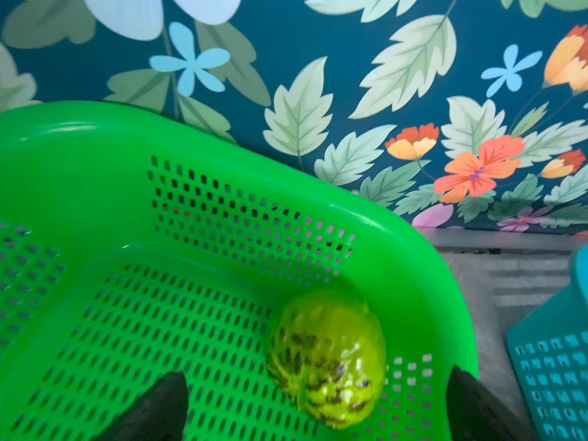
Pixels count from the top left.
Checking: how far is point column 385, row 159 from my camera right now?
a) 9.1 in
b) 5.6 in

a) 9.1 in

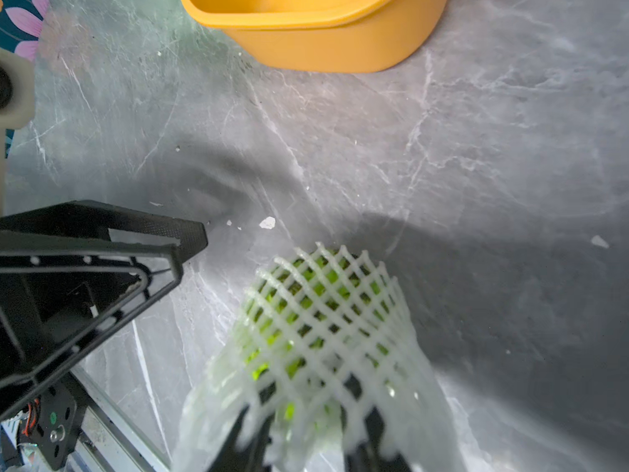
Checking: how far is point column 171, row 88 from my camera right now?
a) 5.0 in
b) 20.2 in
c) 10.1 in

c) 10.1 in

